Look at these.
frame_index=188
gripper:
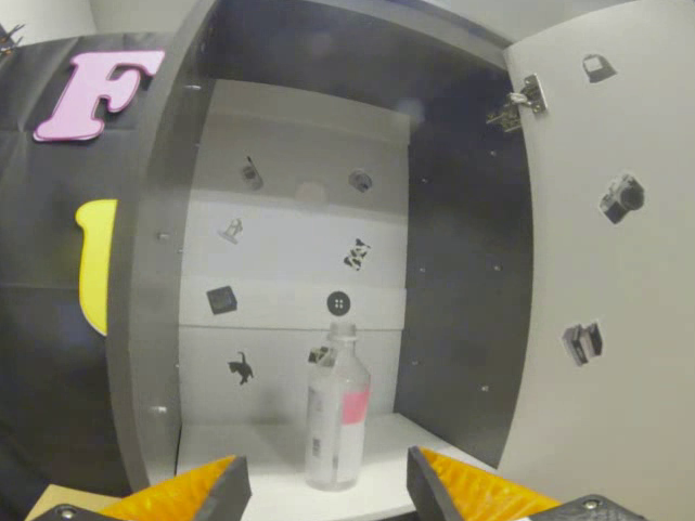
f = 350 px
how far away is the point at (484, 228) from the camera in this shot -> 42.4 cm
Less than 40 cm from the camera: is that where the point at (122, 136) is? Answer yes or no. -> No
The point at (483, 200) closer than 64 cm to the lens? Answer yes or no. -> Yes
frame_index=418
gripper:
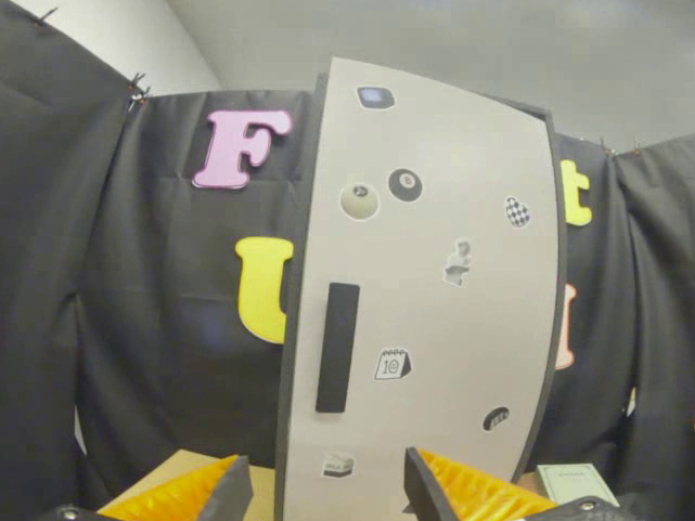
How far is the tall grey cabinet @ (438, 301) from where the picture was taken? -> 45.9 cm
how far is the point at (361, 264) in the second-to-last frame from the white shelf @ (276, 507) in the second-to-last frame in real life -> 41.5 cm
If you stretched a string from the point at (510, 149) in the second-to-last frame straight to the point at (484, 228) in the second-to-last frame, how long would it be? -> 12.1 cm
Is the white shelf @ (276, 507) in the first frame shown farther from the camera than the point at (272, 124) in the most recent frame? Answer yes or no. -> No
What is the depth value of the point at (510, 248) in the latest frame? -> 48.8 cm
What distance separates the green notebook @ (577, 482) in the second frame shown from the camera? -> 53.0 cm
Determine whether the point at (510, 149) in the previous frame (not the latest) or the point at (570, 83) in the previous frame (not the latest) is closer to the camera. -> The point at (570, 83) in the previous frame (not the latest)
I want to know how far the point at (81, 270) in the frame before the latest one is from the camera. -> 52.2 cm
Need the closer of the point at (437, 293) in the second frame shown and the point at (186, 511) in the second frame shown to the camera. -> The point at (186, 511) in the second frame shown
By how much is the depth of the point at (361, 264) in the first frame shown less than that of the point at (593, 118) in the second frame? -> 145.8 cm
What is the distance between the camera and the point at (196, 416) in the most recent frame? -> 84.9 cm
